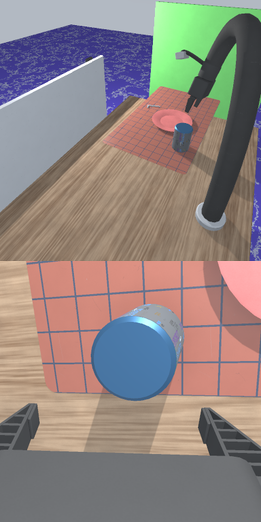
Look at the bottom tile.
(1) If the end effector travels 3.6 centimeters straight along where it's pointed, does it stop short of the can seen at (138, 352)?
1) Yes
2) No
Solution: 1)
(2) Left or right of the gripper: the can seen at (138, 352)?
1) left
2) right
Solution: 2)
